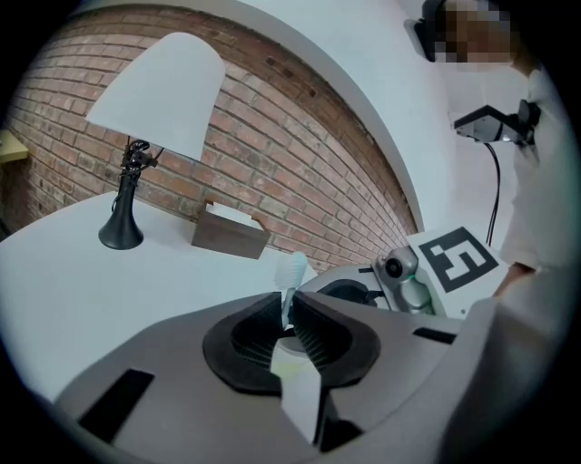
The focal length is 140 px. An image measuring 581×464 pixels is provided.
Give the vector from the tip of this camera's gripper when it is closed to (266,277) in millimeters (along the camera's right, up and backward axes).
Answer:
(-71, -83, -258)

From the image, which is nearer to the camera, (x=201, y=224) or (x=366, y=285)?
(x=366, y=285)

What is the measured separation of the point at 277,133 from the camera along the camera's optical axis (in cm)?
40.8

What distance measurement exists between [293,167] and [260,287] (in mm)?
414

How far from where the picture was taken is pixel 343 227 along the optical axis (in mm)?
703

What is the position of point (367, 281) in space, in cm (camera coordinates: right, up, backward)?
(7.5, -5.1, -11.7)

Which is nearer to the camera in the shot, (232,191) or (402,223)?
(232,191)

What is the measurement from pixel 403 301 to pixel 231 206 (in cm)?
48.0

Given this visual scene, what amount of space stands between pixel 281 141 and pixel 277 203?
22.1 cm

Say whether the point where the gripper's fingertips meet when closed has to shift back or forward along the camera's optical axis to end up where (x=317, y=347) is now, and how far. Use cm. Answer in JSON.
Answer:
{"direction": "back", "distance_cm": 3.8}

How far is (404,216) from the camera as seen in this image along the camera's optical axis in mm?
1007

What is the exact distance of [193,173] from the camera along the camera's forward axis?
0.355 meters

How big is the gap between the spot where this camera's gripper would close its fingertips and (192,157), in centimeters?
23.4

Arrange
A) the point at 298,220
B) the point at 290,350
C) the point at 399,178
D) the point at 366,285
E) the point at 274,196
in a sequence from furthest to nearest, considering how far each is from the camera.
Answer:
the point at 399,178
the point at 298,220
the point at 274,196
the point at 366,285
the point at 290,350

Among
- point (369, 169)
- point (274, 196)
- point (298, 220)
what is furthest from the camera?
point (369, 169)

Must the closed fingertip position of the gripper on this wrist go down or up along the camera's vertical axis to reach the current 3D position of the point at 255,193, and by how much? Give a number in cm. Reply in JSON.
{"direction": "up", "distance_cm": 17.7}

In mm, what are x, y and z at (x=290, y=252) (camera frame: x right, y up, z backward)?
(5, -107, -618)

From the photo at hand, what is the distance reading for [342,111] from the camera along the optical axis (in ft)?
1.479

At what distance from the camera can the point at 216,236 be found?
32.6 centimetres

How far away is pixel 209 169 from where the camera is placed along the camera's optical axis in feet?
1.219

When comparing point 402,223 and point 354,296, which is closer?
point 354,296

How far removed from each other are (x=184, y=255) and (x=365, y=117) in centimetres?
76.9

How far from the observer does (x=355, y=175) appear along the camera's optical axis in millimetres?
605

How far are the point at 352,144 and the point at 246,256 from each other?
644mm

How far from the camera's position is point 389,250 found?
3.662ft

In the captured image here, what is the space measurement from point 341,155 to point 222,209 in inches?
20.72

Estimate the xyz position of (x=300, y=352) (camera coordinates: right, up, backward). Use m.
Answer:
(0.008, -0.095, -0.083)
